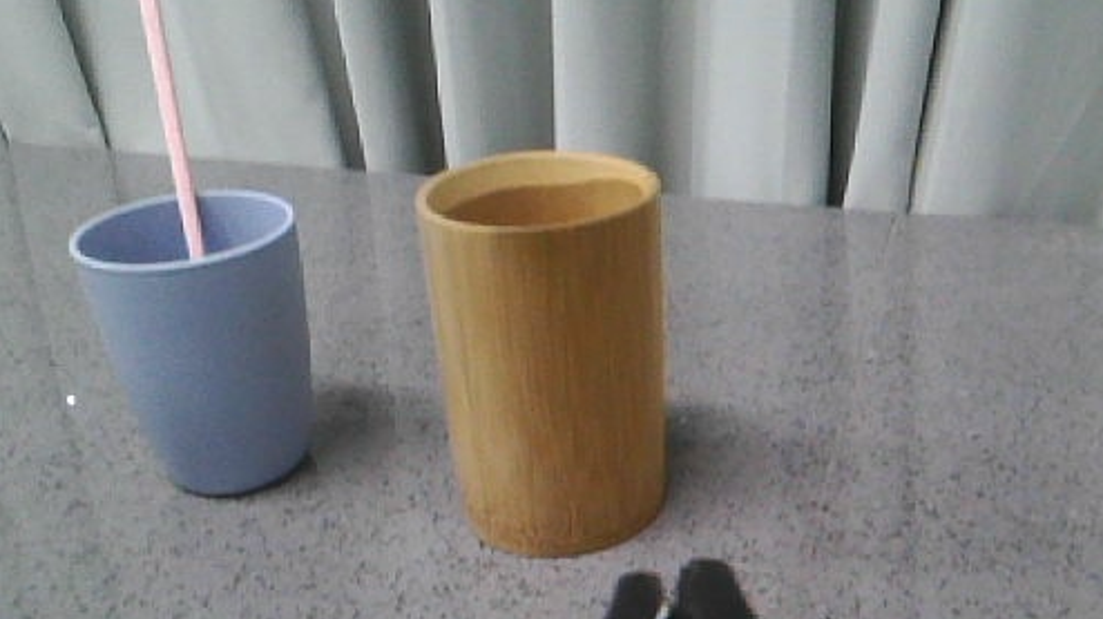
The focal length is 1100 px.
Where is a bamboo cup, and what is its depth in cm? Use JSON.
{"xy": [536, 240], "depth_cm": 33.8}
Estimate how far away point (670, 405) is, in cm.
49.5
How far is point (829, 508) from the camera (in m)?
0.423
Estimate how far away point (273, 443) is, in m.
0.432
